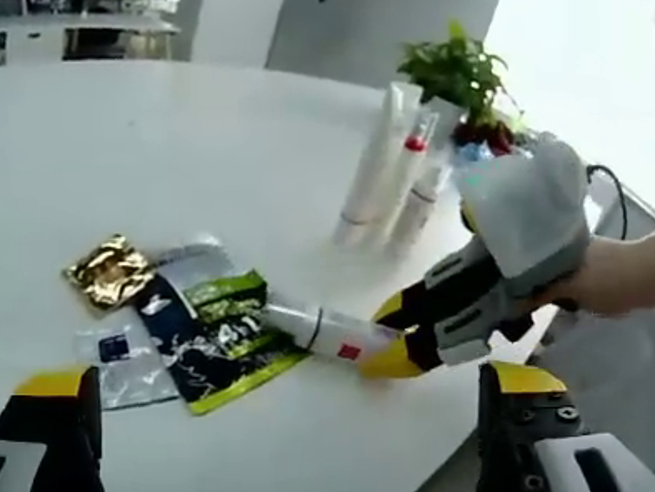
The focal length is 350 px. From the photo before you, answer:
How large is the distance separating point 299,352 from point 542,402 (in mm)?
200

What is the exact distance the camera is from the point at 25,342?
0.558 feet

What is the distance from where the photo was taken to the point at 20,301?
19.0cm

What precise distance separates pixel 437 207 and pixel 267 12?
2679mm

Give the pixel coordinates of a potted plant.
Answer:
[454,75]

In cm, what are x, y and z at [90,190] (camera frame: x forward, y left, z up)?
(32.2, 25.9, 5.7)

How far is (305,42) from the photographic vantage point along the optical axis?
2984 millimetres

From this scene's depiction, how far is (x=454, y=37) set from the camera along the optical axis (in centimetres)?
92.8

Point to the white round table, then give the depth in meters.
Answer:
[45,175], 0.310 meters

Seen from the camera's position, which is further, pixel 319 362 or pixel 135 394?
pixel 319 362

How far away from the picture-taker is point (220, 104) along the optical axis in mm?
683

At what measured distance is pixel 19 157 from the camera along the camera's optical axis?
0.315 metres

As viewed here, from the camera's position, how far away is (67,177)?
1.061ft

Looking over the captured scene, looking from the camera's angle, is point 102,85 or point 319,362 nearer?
point 319,362

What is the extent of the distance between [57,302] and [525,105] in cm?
250.5

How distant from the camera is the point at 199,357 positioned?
0.735ft

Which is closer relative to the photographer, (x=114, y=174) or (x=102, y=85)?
(x=114, y=174)

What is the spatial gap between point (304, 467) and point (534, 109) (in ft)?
7.980

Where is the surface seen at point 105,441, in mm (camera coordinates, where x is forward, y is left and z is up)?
(153, 123, -118)

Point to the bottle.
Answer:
(315, 329)
